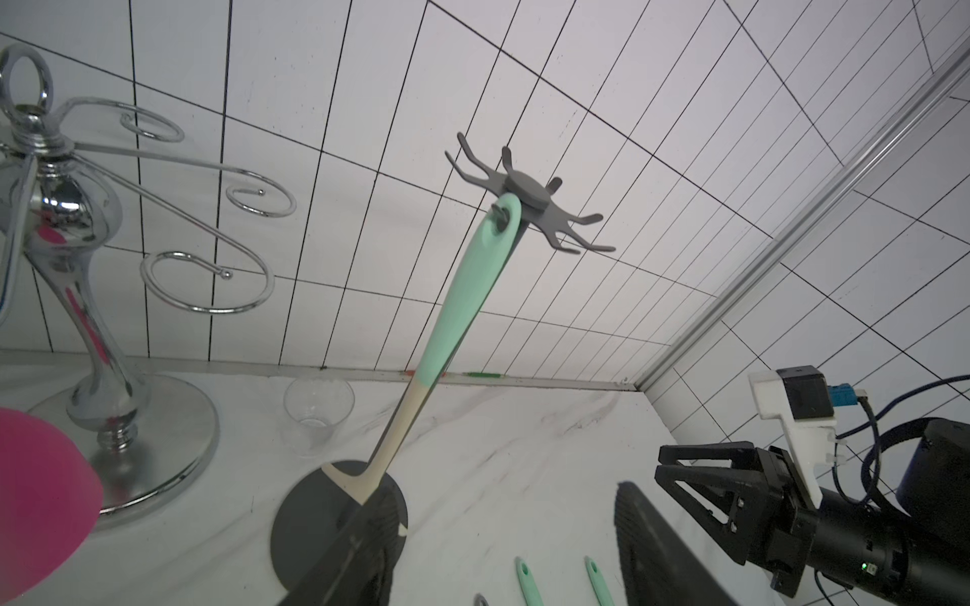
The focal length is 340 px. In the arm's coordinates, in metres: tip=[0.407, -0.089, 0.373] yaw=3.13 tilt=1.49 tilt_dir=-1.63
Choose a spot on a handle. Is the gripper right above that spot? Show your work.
Handle: pixel (490, 247)
Where the gripper would land: below the image
Error right in the image: about -0.018 m
Error up in the image: about 0.099 m
Image right, in the arm's axes = (cos(yaw), sin(yaw)) = (cos(3.13), sin(3.13)) = (-1.000, 0.012)
Image up, in the arm's axes = (-sin(yaw), cos(yaw)) = (-0.012, -1.000)
Move = error right * image right + error up * image up = -0.018 * (-1.000, 0.012) + 0.099 * (-0.012, -1.000) = (0.017, -0.099) m
Target = tip + move = (0.407, -0.089) + (0.017, -0.099) = (0.424, -0.188) m
Length of the move = sqrt(0.017^2 + (-0.099)^2) = 0.100 m
Lined up (within 0.02 m)? 0.100 >= 0.02, so no
